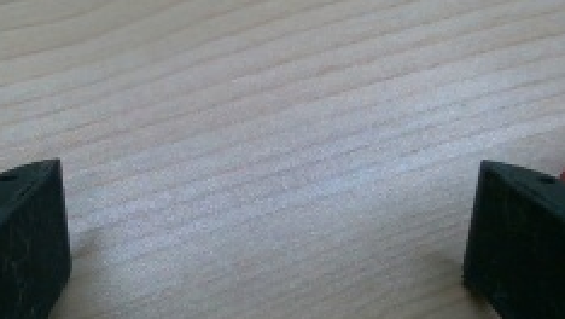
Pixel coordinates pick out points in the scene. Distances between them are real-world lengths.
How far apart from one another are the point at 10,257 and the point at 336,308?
60 mm

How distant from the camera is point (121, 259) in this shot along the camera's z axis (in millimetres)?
101

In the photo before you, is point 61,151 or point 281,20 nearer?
point 61,151

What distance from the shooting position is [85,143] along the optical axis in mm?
112

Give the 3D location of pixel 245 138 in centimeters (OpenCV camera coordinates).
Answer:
(-0.9, -0.5, 11.7)

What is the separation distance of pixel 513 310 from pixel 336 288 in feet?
0.104

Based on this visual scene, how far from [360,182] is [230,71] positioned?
0.040 meters

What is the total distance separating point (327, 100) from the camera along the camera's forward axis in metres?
0.124

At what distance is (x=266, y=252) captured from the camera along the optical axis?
10.5 centimetres

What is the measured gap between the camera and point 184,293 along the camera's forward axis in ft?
0.325

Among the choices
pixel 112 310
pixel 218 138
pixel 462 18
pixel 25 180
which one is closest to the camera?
pixel 25 180

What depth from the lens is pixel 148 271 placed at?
100mm

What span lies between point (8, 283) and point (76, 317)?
33mm

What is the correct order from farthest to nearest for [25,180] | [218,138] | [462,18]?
[462,18]
[218,138]
[25,180]

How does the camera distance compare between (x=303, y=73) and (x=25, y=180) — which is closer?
(x=25, y=180)

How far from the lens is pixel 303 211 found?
0.362 ft

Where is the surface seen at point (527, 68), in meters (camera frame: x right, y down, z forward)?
(0.059, -0.022, 0.135)

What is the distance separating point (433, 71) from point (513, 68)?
0.78 inches

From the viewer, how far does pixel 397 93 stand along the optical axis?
0.418ft

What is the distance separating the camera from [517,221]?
0.265 ft

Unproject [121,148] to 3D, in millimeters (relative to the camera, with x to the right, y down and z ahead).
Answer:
(-36, -2, 112)

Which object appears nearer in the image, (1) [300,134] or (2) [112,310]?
(2) [112,310]

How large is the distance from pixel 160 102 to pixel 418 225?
0.205 ft
